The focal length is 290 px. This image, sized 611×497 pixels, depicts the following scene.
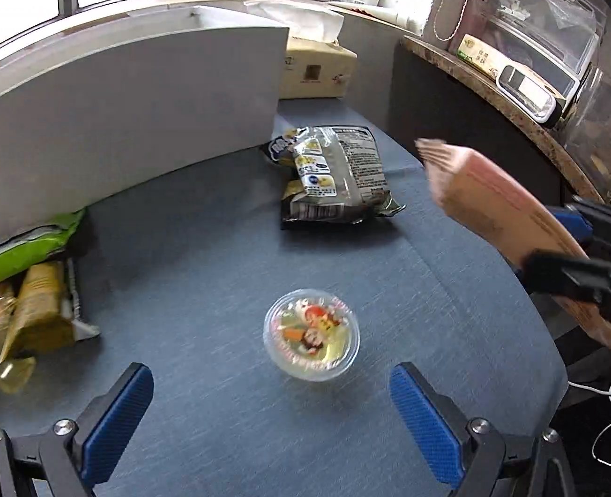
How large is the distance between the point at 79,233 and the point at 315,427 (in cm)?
20.8

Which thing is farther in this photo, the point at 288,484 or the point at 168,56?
the point at 168,56

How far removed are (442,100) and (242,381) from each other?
885 millimetres

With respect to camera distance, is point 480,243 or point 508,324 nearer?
point 508,324

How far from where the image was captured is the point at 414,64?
0.568m

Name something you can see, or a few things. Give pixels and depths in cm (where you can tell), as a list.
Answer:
- white cable [594,387]
- green bag [7,257]
- black-and-yellow bag [335,173]: 20.7 cm
- clear jelly cup [312,335]

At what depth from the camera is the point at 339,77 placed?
0.347m

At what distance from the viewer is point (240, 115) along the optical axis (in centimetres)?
22.2

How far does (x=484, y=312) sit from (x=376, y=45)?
1.790 ft

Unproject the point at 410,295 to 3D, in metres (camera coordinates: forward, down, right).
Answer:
(0.198, 0.032, 0.077)

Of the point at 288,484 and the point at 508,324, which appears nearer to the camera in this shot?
the point at 288,484

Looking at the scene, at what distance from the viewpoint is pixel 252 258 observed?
186 mm

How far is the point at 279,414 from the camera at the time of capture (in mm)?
132

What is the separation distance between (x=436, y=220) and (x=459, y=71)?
15.37 inches

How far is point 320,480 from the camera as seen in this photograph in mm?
114

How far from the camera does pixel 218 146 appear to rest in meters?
0.232

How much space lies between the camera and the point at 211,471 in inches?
4.14

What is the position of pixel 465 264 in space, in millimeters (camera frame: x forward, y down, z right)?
(234, 10, 147)
